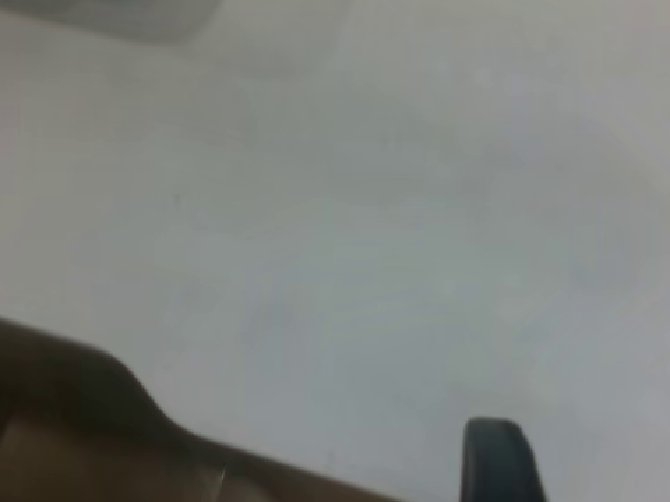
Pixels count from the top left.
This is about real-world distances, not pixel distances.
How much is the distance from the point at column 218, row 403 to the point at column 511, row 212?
I get 17.5 cm.
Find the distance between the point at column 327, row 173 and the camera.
Looks like 43.8 cm.
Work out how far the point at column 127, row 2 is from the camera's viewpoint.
Depth: 46.4 cm.
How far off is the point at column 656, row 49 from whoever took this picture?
It's roughly 46.2 cm from the lens.
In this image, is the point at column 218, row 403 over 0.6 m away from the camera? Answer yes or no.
no
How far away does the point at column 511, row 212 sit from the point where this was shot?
Approximately 43.4 cm.
